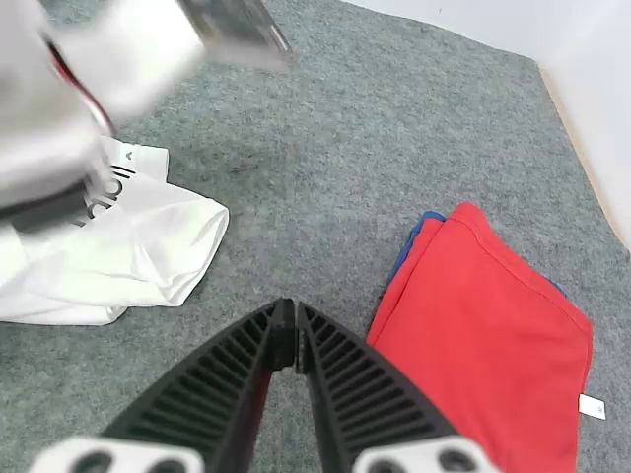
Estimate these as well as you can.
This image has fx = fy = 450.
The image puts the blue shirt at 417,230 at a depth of 34.6 cm.
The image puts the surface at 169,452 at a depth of 7.1 cm.
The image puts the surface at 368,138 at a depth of 41.8 cm.
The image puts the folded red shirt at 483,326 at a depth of 32.1 cm.
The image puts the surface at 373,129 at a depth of 42.7 cm.
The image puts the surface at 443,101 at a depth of 48.6 cm.
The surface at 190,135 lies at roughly 35.1 cm from the camera.
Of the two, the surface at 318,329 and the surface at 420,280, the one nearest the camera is the surface at 318,329.
